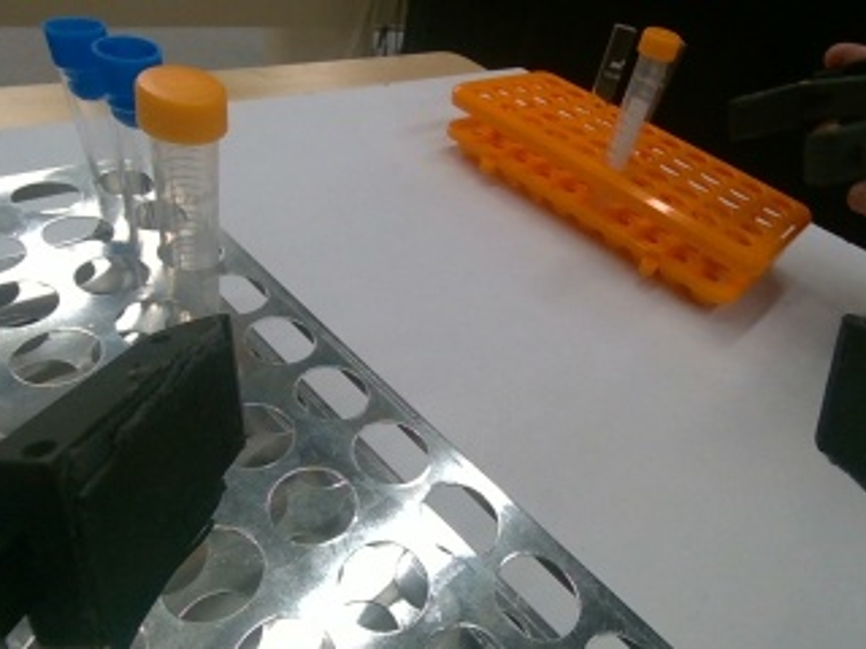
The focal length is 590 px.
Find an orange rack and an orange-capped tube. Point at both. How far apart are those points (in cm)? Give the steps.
Orange rack: pixel (702, 223), depth ≈ 35.7 cm
Orange-capped tube: pixel (182, 101), depth ≈ 13.9 cm
Gap in the image plane ≈ 21.1 cm
Depth gap = 35.7 - 13.9 = 21.8 cm
Total distance = √(gap in the image plane² + depth gap²) = √(21.1² + 21.8²) = 30.3 cm
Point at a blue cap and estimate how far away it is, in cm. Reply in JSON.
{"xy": [128, 55], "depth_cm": 15.7}
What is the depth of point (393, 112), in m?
0.481
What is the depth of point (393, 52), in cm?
180.9
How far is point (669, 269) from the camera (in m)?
0.359
